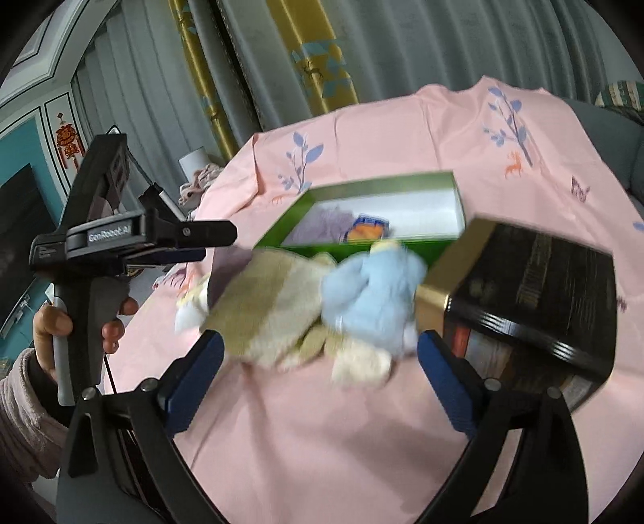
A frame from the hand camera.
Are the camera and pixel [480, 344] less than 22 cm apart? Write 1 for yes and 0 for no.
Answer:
1
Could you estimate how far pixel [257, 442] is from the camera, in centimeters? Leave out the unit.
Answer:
17.1
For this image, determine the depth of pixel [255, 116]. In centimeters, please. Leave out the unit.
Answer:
106.6
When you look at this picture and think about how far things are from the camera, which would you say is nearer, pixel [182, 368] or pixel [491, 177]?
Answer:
pixel [182, 368]
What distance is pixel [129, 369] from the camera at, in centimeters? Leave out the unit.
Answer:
29.1
